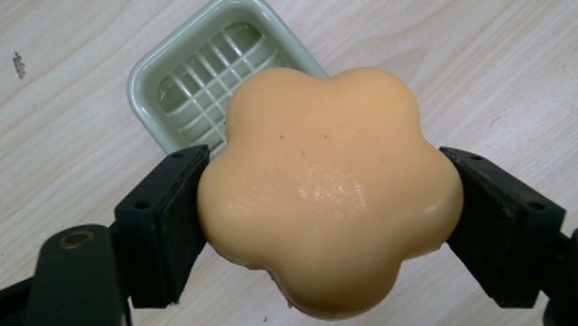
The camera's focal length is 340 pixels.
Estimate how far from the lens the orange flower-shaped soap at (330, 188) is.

It's about 2.7 in away.

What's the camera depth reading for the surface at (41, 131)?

Its depth is about 8.0 in.

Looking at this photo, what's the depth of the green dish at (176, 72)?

The camera is 7.0 in from the green dish at (176, 72).

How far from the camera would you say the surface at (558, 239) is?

I'd say 2.7 in.

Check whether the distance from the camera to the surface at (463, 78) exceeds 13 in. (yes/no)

no

